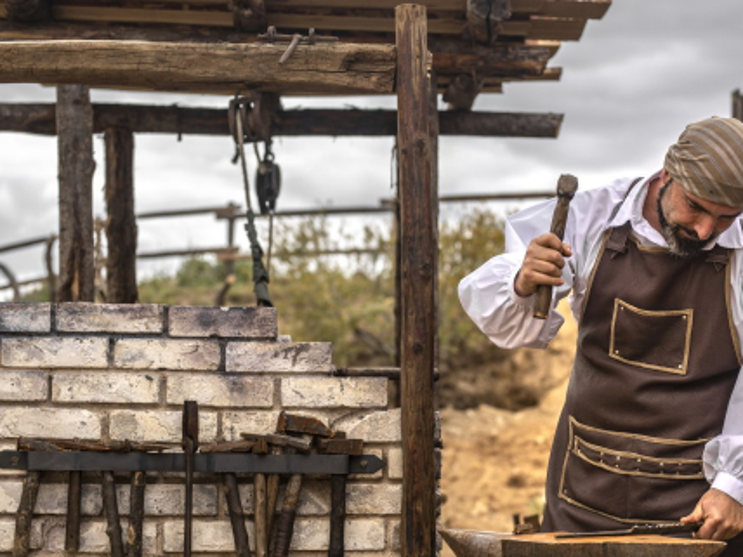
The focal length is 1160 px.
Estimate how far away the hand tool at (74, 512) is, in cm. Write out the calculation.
Opposite edges: (76, 471), (71, 553)
Actual span parallel to the image plane ≈ 26.3 cm
Apparent span = √((76 − 71)² + (553 − 471)²) = 82 px
Depth = focal length × actual span / apparent span = 1160 × 26.3 / 82 = 372.0 cm
